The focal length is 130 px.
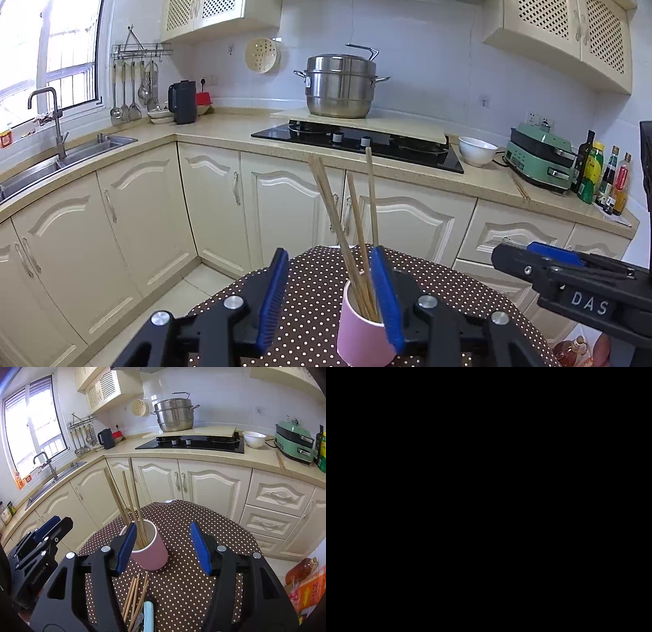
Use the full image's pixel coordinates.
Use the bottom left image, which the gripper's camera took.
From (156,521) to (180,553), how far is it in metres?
0.14

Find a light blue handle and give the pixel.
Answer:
[148, 617]

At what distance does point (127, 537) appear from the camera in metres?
0.09

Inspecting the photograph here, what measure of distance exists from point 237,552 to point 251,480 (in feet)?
1.34

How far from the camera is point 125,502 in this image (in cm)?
147.4

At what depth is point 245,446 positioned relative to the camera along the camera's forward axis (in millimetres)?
599

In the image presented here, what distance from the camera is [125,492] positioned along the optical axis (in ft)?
4.32

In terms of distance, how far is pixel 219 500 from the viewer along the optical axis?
693 mm

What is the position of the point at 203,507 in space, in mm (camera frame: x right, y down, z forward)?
(139, 51, 425)

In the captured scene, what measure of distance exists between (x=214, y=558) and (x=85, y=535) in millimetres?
1388

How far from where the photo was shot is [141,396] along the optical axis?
1.11 m

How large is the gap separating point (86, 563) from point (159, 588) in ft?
0.79

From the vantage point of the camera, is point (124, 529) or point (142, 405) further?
point (142, 405)

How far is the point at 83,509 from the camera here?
3.409 ft

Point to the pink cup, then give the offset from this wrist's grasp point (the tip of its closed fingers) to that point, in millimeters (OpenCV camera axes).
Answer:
(152, 552), offset (-24, 79, 93)

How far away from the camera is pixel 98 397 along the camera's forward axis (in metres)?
1.03

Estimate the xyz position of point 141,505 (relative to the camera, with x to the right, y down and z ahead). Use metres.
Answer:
(-0.229, 0.129, 1.279)

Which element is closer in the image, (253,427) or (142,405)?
(253,427)

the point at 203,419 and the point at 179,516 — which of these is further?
the point at 203,419
